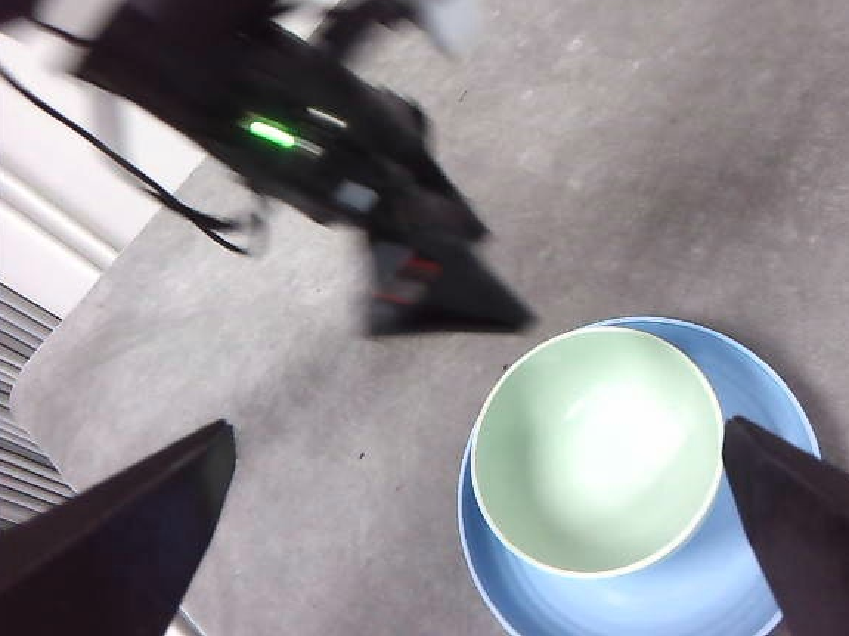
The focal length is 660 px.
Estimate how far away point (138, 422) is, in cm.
60.0
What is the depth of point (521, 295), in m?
0.495
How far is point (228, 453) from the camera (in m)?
0.122
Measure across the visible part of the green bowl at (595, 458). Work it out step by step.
True size ≈ 13.1 cm
Edge pixels: (597, 328), (597, 576)
Size in the image = 576 - 328 = 248 px
